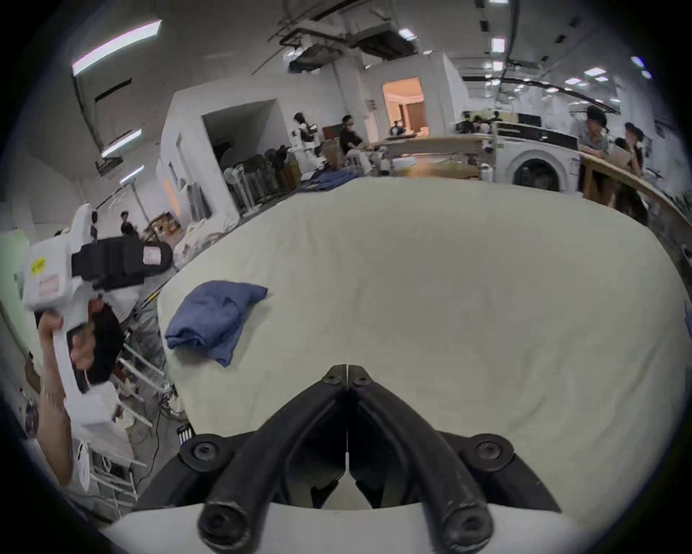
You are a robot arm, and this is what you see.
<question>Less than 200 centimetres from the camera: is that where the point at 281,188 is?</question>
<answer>no</answer>
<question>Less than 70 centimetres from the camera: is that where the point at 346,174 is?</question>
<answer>no</answer>
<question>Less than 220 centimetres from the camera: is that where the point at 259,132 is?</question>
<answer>no</answer>
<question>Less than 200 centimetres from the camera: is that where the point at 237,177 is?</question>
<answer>no</answer>
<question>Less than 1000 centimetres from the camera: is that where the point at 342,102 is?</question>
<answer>yes</answer>
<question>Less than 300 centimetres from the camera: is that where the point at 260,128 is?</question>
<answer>no</answer>
